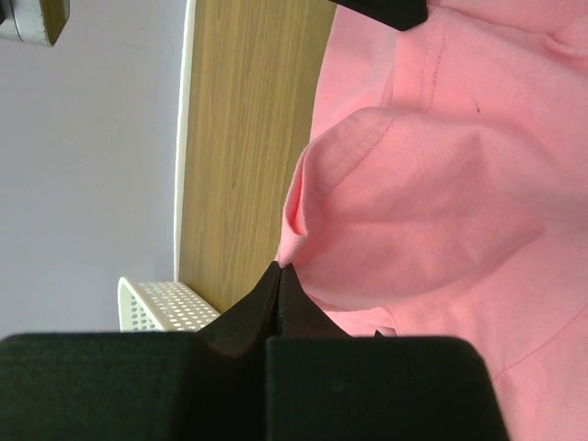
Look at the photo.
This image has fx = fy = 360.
(1) What's the range from the camera to the point at (x=177, y=94)?
Solution: around 0.490 metres
(2) What's the range from the camera to the point at (x=539, y=143)?
Solution: around 0.141 metres
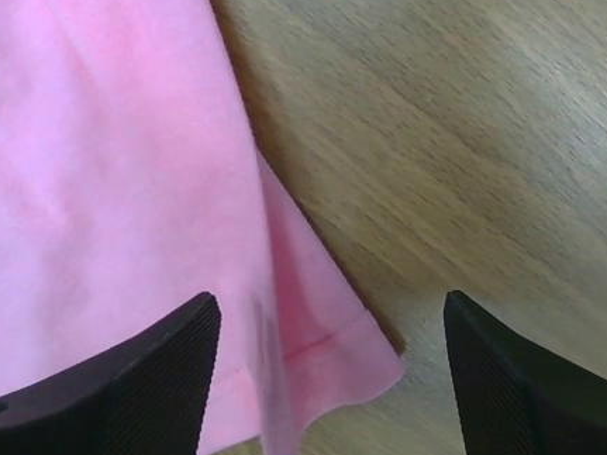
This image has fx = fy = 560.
(3) What's the range from the camera to the point at (x=337, y=437)?
Solution: around 0.193 metres
(4) What's the range from the camera to the point at (x=506, y=435)?
Solution: around 0.090 metres
